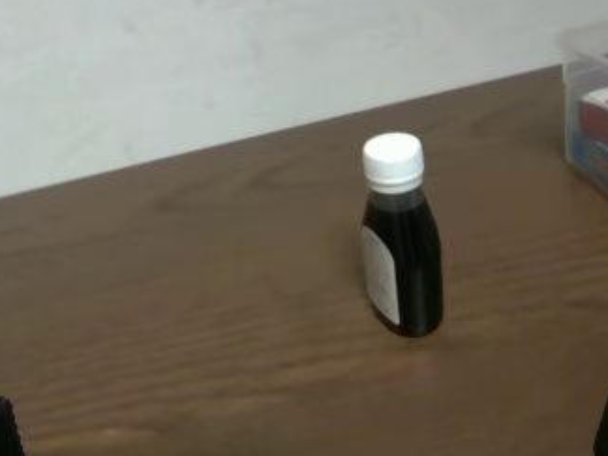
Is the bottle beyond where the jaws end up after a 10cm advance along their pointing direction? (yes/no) Yes.
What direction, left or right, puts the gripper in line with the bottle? Going by the photo, right.
